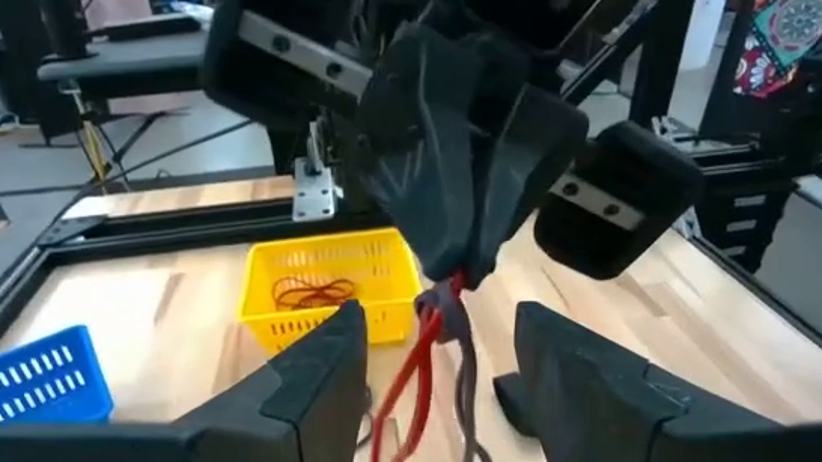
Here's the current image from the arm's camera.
Horizontally, the yellow basket located at (362, 256) is offset from the gripper to the left.
Lining up the fingers on the blue basket located at (35, 384) means moving them 11.7 in to the left and 7.2 in down.
Ignoring sideways offset, the blue basket located at (35, 384) is ahead of the fingertips along the tool axis by 8.6 in.
Projected onto the approach axis, the distance from the fingertips to the yellow basket located at (362, 256) comes to 14.4 in.
